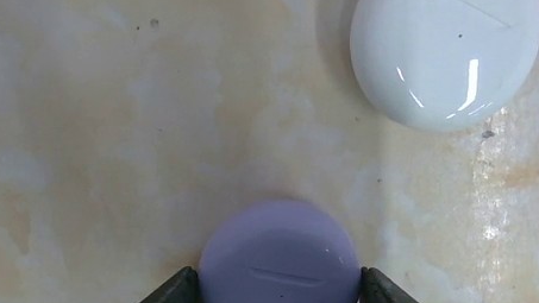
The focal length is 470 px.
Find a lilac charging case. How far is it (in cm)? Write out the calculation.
Pixel: (279, 267)
Opposite edges: (199, 278), (359, 278)
Size in pixels = 359 - 199 = 160 px
Actual size: about 4.7 cm
Depth = focal length * actual size / size in pixels = 470 * 4.7 / 160 = 13.8 cm
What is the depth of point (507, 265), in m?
0.159
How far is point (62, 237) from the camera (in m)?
0.148
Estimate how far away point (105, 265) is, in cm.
15.2
